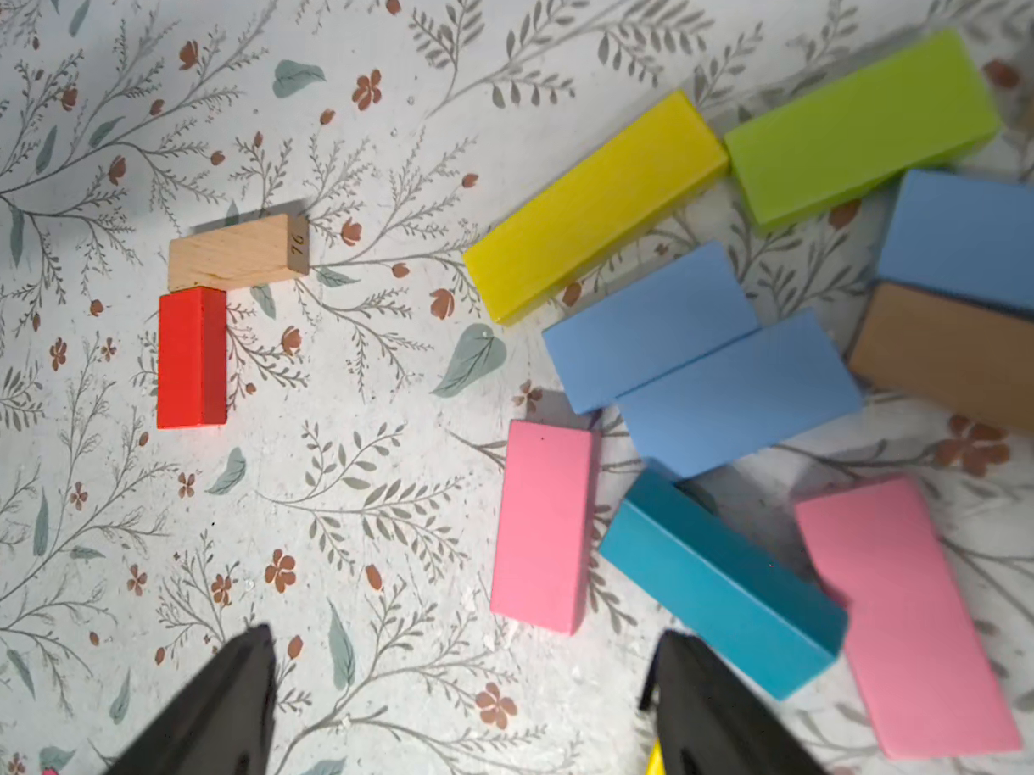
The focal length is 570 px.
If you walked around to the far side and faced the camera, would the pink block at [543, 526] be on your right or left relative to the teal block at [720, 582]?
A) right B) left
A

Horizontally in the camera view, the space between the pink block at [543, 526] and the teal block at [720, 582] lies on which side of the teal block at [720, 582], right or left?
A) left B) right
A

